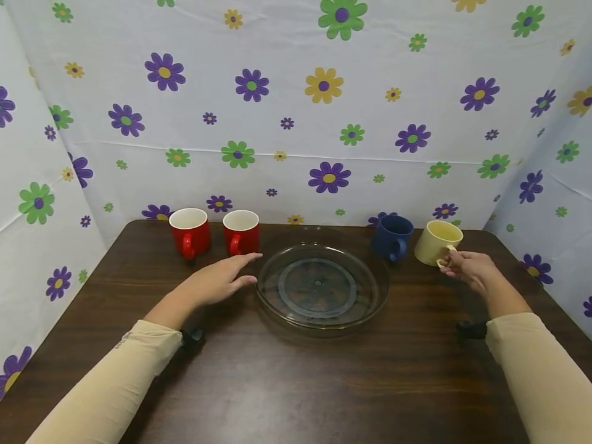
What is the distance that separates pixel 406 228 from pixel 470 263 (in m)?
0.152

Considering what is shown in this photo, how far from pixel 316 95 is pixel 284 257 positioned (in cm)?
36.7

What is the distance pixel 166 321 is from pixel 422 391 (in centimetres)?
41.4

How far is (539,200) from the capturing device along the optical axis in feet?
2.220

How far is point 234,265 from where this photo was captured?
0.513 metres

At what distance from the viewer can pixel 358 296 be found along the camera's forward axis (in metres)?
0.591

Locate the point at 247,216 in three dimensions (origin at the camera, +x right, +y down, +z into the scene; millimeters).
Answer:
(-108, -12, 637)

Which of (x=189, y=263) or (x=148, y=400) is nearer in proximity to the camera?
(x=148, y=400)

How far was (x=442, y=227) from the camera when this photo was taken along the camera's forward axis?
657 mm

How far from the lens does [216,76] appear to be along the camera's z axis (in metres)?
0.527

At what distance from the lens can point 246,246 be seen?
621 mm

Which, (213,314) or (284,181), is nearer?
(213,314)

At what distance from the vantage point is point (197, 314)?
54.6cm

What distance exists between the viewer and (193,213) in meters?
0.632

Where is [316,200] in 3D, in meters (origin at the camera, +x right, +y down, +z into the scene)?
(0.052, -0.060, 0.724)

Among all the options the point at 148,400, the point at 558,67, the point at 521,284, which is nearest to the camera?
the point at 148,400

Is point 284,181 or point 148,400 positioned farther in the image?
point 284,181

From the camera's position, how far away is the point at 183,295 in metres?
0.442

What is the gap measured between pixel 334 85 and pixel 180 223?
43.6cm

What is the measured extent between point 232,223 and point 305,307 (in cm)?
24.8

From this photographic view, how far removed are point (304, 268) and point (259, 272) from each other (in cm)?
10.6

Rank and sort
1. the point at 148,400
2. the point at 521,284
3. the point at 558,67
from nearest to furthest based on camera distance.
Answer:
the point at 148,400
the point at 558,67
the point at 521,284

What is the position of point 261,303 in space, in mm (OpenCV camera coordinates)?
(-69, 180, 570)
